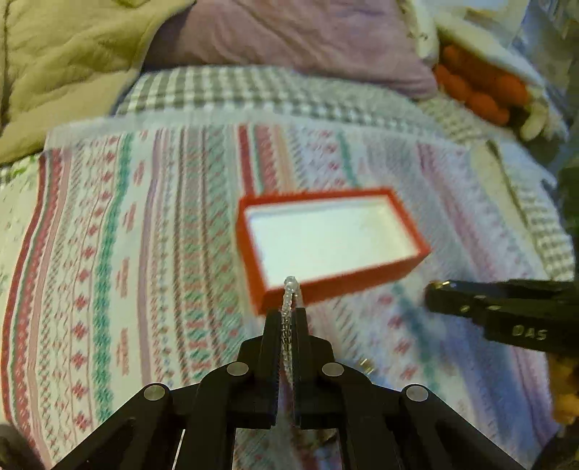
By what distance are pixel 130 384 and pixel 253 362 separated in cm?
16.5

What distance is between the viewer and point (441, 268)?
0.302 meters

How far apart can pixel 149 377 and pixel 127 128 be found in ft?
1.076

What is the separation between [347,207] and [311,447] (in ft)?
0.802

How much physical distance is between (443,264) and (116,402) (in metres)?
0.402

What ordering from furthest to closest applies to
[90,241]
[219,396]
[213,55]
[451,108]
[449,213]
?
[451,108] > [213,55] > [449,213] > [90,241] > [219,396]

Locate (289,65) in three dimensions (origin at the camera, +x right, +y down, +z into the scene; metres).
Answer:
(0.000, -0.410, 0.504)

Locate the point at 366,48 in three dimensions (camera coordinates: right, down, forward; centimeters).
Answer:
(19.7, -49.5, 50.5)

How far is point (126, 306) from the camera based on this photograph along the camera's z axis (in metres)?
0.200

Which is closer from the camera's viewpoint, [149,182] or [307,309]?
[307,309]

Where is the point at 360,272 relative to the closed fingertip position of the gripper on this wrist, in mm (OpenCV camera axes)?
(63, -7, 90)

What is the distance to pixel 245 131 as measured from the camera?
0.337m

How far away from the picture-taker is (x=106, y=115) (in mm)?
292

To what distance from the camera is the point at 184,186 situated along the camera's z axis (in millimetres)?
288

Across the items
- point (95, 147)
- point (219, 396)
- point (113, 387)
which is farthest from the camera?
point (95, 147)

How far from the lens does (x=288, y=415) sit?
18.0 centimetres

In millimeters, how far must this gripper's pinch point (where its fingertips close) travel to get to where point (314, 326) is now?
115

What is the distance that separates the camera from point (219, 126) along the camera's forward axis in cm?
33.4

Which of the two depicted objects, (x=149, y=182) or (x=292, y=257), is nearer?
(x=292, y=257)

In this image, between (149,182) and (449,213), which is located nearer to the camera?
(149,182)

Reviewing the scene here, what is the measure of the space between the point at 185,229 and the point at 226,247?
0.162 ft

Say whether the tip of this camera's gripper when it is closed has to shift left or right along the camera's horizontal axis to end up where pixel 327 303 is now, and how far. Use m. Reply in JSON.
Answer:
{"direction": "right", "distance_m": 0.038}

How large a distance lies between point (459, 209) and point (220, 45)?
0.581m

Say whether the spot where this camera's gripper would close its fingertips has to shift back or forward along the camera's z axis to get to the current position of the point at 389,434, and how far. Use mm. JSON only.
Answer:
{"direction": "back", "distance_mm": 84}

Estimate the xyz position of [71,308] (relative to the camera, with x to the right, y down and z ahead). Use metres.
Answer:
(-0.215, 0.067, 0.181)

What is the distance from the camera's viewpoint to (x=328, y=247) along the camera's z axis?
0.813 feet

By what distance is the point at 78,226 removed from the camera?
0.236 metres
